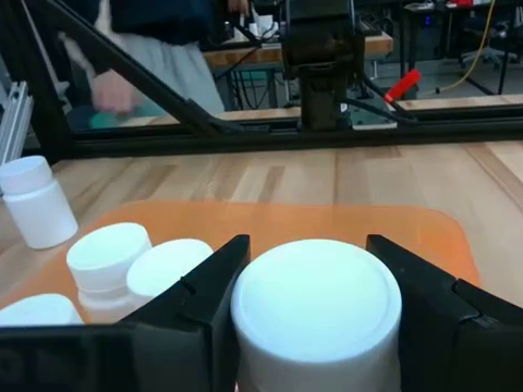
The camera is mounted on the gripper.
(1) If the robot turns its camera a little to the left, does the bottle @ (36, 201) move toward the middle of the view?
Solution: yes
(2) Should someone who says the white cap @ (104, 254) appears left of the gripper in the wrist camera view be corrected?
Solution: no
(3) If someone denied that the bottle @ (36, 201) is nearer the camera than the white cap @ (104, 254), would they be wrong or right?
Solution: right
